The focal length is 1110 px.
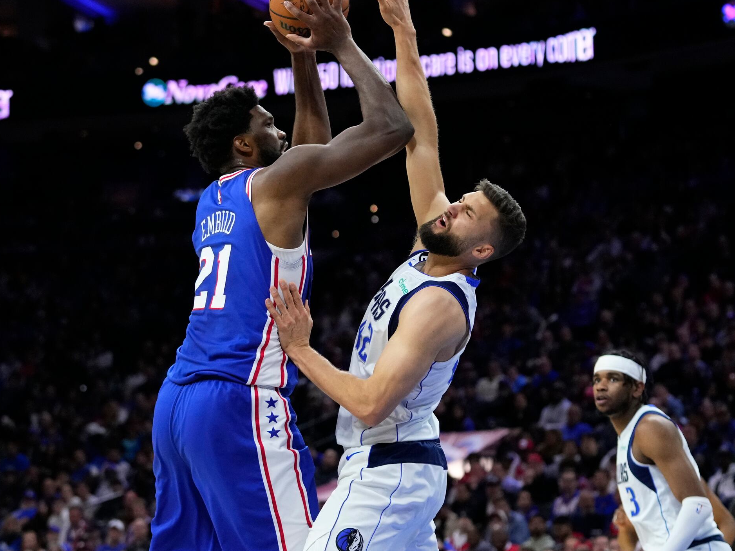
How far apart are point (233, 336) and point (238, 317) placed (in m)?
0.07

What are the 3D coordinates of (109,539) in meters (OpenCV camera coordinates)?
(-2.84, 2.90, 12.36)

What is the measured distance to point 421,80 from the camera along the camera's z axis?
15.9ft

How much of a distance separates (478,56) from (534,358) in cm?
682

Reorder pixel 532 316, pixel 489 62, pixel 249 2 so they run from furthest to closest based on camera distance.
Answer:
1. pixel 249 2
2. pixel 489 62
3. pixel 532 316

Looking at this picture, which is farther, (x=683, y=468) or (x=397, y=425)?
(x=683, y=468)

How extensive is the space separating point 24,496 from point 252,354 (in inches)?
473

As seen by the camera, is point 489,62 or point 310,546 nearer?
point 310,546

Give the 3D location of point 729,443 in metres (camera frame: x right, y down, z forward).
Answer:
(3.55, 1.65, 10.90)

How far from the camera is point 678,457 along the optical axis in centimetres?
554

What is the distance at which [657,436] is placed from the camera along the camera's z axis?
556 cm

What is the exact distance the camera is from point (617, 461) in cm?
593

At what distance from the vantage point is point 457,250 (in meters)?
4.14

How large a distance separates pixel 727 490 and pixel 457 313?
22.4 feet

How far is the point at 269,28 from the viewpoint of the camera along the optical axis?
4.59 m

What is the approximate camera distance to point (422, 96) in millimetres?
4843

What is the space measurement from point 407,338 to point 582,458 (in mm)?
8066

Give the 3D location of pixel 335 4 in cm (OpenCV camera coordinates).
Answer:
(-12, -104, 427)

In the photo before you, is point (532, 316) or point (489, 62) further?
point (489, 62)

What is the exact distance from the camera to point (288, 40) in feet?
14.6

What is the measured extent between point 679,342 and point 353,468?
10.2 meters

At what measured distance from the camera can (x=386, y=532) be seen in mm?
3864

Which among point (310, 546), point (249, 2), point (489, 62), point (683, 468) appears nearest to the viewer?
point (310, 546)
